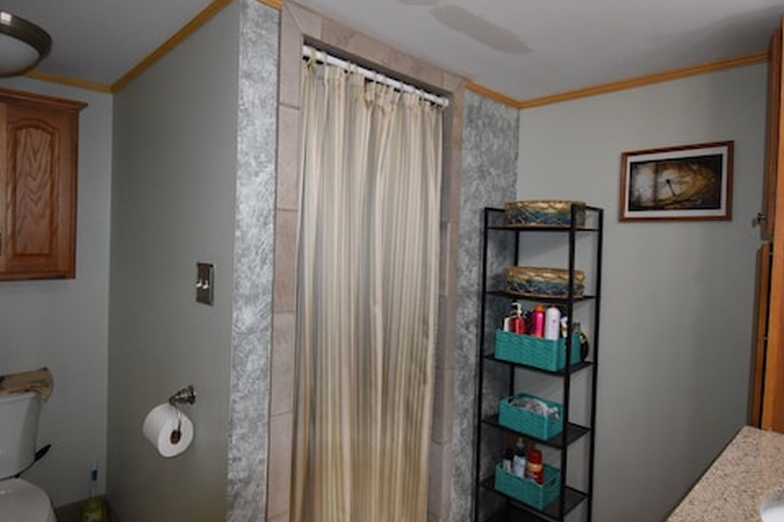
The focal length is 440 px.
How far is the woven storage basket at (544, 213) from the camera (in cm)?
207.4
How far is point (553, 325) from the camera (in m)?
2.035
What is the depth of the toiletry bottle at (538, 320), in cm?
208.8
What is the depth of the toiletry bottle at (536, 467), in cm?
215.6
